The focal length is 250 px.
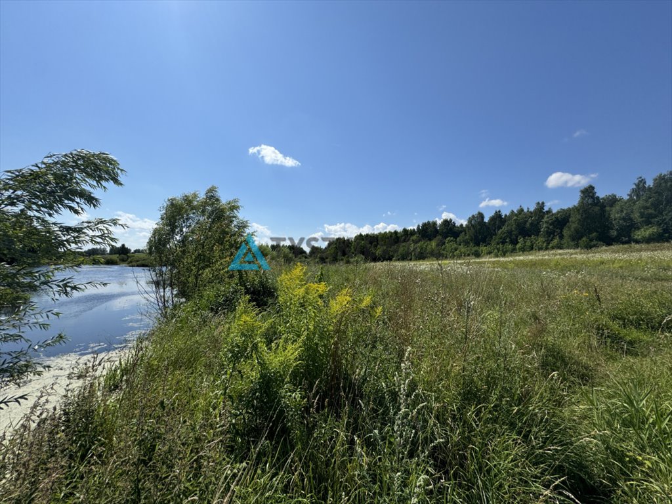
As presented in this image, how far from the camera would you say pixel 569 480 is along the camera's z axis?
1530mm

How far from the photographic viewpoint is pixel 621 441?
1611 mm

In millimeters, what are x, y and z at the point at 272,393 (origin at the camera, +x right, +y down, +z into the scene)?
(-456, 1018, 1797)

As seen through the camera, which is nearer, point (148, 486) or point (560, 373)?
point (148, 486)

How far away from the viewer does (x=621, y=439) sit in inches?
64.1

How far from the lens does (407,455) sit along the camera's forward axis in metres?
1.61

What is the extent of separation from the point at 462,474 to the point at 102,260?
15.3ft

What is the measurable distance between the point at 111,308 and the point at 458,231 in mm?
41602

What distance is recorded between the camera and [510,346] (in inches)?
95.6

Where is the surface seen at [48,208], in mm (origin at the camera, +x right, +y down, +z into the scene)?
(-3254, -495, 2828)

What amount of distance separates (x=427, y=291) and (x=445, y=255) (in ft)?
8.29

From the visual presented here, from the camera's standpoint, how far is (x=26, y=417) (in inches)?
65.9

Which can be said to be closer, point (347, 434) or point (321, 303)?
point (347, 434)

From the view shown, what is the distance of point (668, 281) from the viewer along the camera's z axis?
8867mm

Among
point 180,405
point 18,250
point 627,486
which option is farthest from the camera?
point 18,250

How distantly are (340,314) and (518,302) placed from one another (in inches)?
157

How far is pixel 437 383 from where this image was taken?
6.48ft

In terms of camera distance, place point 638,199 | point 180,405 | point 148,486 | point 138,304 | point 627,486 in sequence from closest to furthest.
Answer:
point 148,486, point 627,486, point 180,405, point 138,304, point 638,199

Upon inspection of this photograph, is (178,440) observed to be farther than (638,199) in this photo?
No

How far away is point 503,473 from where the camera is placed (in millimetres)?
1384

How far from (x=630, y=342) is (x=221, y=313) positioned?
275 inches

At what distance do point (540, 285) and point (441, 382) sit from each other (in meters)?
5.21

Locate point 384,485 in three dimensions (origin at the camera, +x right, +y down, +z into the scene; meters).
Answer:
(0.26, 1.23, 1.31)
